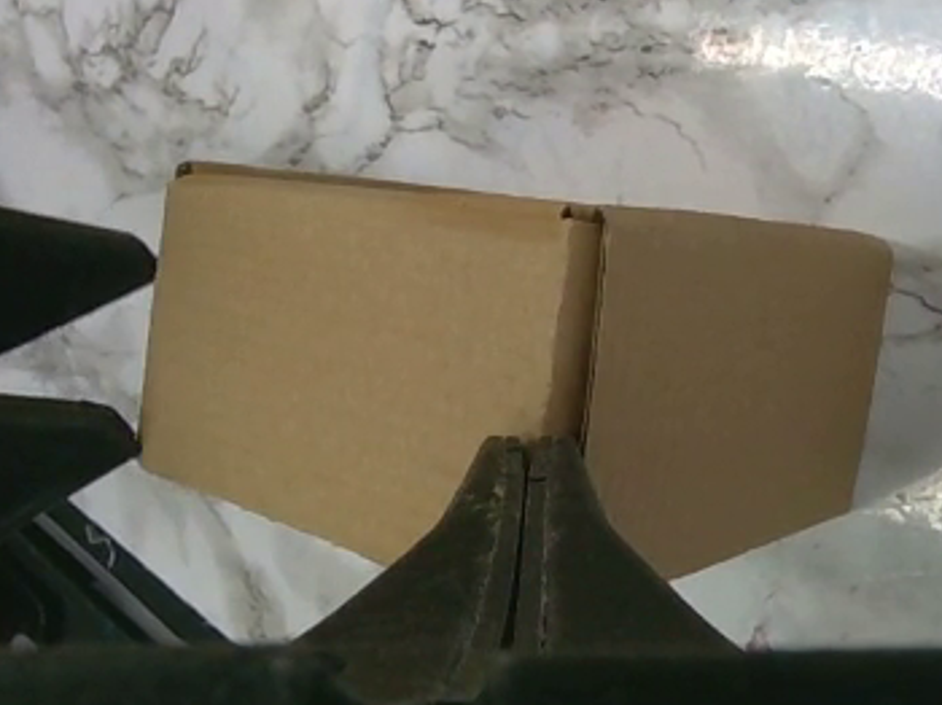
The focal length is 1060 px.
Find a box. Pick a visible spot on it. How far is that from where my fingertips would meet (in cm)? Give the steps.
Where the fingertips would meet: pixel (537, 460), depth: about 14.9 cm
Box: pixel (353, 329), depth: about 17.4 cm
Ahead = object depth - fingertip depth = 17.4 - 14.9 = 2.5 cm
Right of the fingertips: about -3.1 cm
Down from the fingertips: about -1.8 cm
Straight-line distance = sqrt(ahead^2 + right^2 + down^2) = sqrt(2.5^2 + (-3.1)^2 + (-1.8)^2) = 4.4 cm
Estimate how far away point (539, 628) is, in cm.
8.1
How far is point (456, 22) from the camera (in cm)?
30.4
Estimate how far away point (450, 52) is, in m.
0.306
